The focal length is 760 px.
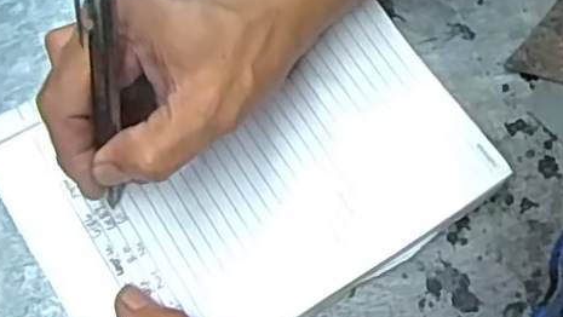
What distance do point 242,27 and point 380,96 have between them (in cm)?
8.6

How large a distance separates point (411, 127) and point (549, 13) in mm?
92

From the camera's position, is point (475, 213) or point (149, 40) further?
point (475, 213)

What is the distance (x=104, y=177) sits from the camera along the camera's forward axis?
309 millimetres

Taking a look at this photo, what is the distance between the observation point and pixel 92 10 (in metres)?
0.265

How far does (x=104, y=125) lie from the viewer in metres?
0.304

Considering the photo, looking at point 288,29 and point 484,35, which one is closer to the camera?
point 288,29

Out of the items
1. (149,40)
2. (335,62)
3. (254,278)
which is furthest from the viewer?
(335,62)

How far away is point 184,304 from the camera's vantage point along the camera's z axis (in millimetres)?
328

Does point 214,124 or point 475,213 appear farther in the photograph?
point 475,213

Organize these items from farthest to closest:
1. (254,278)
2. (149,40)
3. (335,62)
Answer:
(335,62), (254,278), (149,40)

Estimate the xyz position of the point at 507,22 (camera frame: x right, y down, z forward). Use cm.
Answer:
(11.1, -6.7, 37.1)

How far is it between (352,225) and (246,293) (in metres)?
0.055

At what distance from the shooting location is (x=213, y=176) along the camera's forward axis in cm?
34.3

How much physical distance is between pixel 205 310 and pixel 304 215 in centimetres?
6.0

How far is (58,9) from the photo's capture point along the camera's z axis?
1.237ft

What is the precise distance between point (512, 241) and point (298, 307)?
0.336 ft

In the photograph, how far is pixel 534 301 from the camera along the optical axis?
0.332 meters

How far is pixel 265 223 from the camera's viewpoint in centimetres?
33.7

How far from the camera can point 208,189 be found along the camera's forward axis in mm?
342

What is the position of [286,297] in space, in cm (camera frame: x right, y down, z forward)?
(0.2, 6.0, 32.5)

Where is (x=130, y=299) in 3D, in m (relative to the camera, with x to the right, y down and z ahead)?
(-0.064, 0.060, 0.320)

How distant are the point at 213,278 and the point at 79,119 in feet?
0.298
